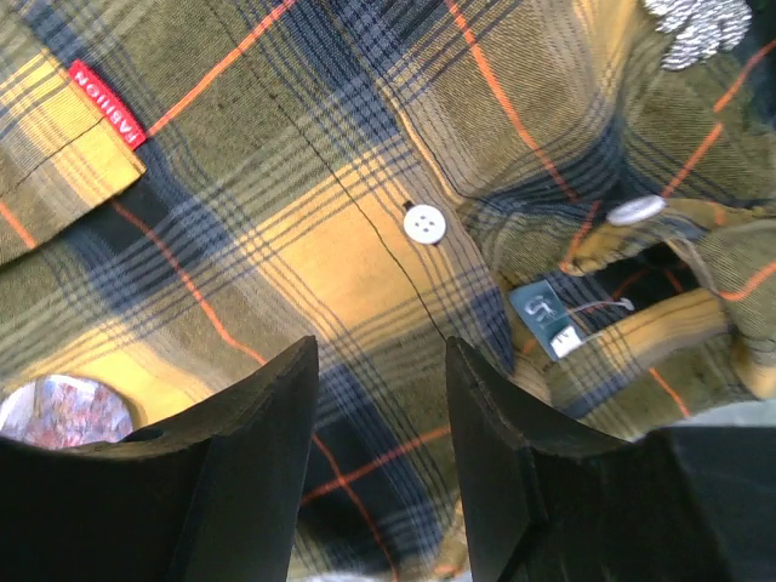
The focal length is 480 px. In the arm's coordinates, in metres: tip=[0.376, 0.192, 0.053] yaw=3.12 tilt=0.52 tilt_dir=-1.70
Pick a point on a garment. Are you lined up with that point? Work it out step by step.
Garment: at (462, 96)
Where the gripper would land: (379, 306)
Offset right in the image ≈ 0.028 m
Offset up in the image ≈ 0.074 m
Image right, in the arm's axes = (cos(yaw), sin(yaw)) = (cos(3.12), sin(3.12)) = (-1.000, 0.022)
Image up, in the arm's axes = (-sin(yaw), cos(yaw)) = (-0.022, -1.000)
Move = offset right × image right + offset up × image up = 0.028 × (-1.000, 0.022) + 0.074 × (-0.022, -1.000) = (-0.030, -0.073) m
New position = tip + move = (0.376, 0.192) + (-0.030, -0.073) = (0.346, 0.119) m
Distance to move = √((-0.030)² + (-0.073)²) = 0.079 m
Lined up (within 0.02 m)? 0.079 ≥ 0.02, so no
